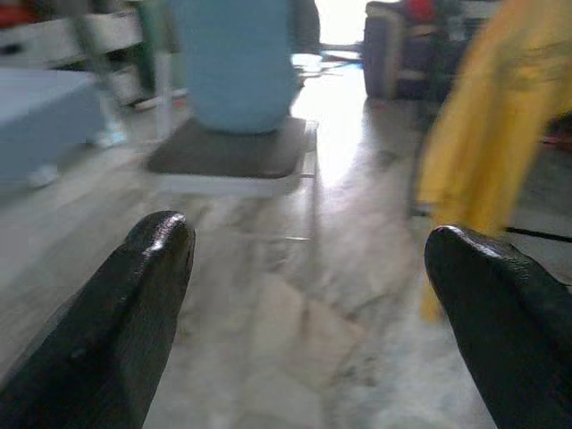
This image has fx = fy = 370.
I need to know: is the surface at (461, 291) nearer the camera than the surface at (383, 288) is? Reply YES or NO.
=> YES
Less than 60 centimeters from the camera: is that where the surface at (292, 91) is? Reply YES or NO.
=> NO
What's the depth of the surface at (489, 254) in this frame, in centimetres? Round it.
=> approx. 8 centimeters
i need the depth for the surface at (311, 359)
In centimetres, please. Round it.
=> approx. 89 centimeters
At what distance from the camera does the surface at (172, 173) appear, in centimetres? Round it.
=> approx. 81 centimeters
Tell me the distance from the viewpoint to the surface at (264, 290). In centimetres, please. Round it.
=> approx. 106 centimeters
I need the actual distance from the surface at (311, 359) to the surface at (461, 291), not the on-screen one. In centimetres, please. Round it.
=> approx. 88 centimeters
Can you estimate how far the surface at (264, 290) is from the surface at (172, 173), in centimetres? Round it.
=> approx. 44 centimeters
